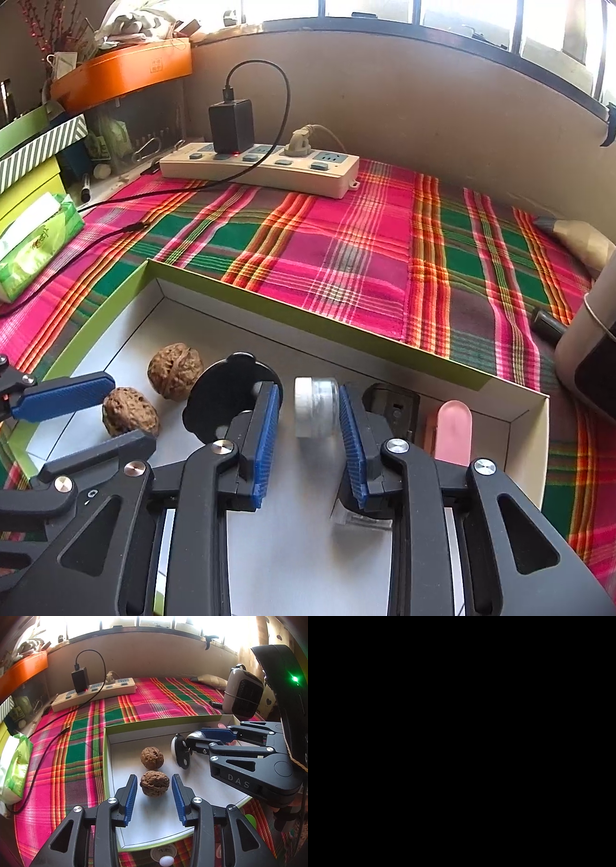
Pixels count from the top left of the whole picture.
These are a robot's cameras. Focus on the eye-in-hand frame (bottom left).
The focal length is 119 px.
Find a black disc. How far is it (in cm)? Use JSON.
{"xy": [181, 754], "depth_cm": 14.3}
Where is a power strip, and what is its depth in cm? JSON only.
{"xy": [94, 693], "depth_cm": 25.6}
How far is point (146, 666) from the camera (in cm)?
38.7
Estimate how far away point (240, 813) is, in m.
0.054
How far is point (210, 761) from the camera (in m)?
0.091
